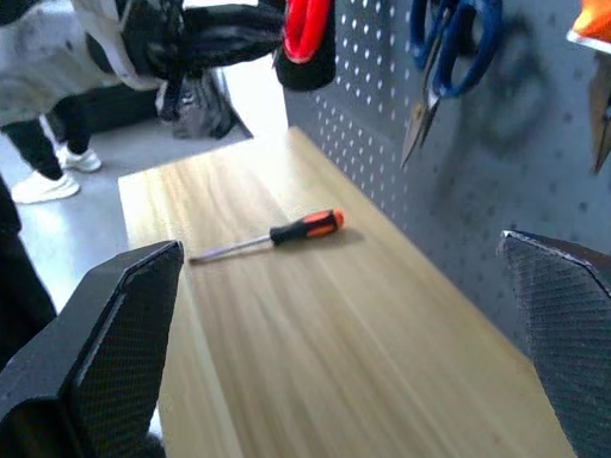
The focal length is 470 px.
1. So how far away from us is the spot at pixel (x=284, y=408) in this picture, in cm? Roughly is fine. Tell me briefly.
The camera sees the spot at pixel (x=284, y=408) at a depth of 37 cm.
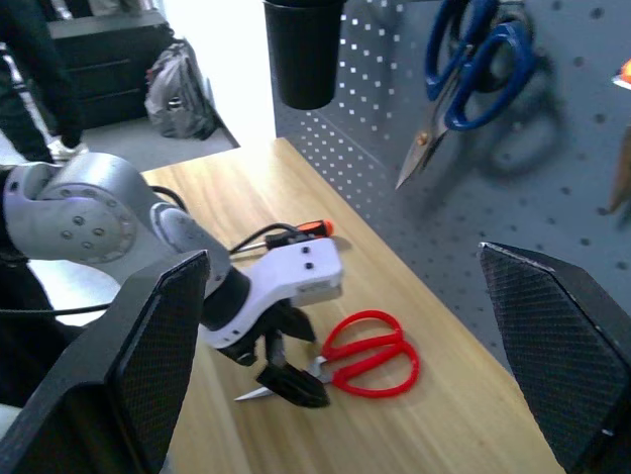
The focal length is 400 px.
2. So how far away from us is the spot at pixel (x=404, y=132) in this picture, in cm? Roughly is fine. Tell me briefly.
The camera sees the spot at pixel (x=404, y=132) at a depth of 38 cm.
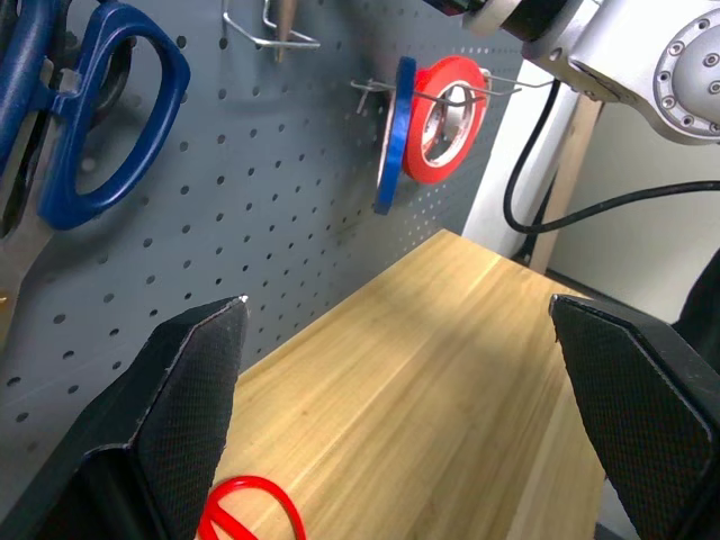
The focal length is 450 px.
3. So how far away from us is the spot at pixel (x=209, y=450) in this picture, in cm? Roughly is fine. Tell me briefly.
The camera sees the spot at pixel (x=209, y=450) at a depth of 8 cm.
